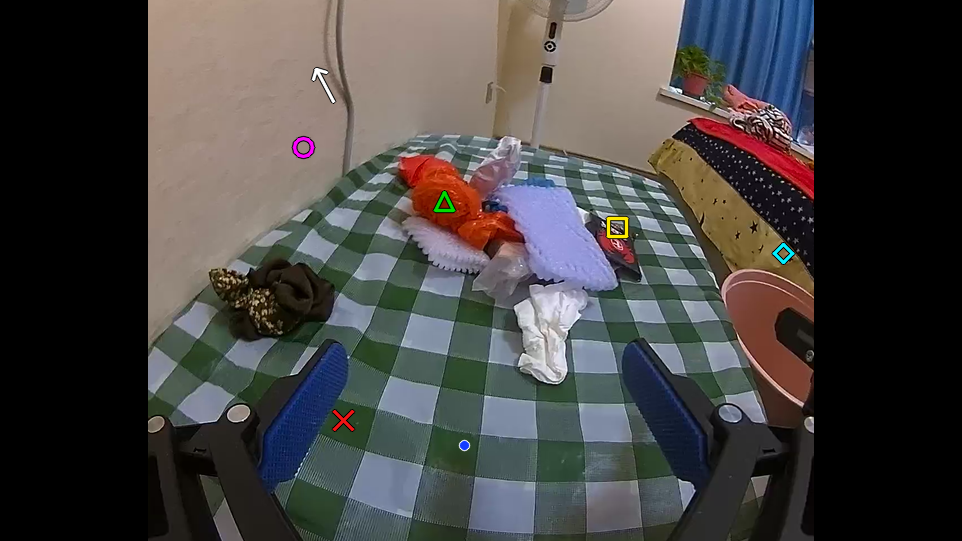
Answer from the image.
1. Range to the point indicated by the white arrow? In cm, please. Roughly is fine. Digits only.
29
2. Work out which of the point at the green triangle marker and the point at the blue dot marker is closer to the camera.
point at the blue dot marker
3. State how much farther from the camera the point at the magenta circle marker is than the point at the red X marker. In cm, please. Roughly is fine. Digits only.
15
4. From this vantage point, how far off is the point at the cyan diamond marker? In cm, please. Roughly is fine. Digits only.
42
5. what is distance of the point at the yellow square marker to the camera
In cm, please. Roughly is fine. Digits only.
36
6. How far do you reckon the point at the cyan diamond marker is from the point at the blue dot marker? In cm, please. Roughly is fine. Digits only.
59
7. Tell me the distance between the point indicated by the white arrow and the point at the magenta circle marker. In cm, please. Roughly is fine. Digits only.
9
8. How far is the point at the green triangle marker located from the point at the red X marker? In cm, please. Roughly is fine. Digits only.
20
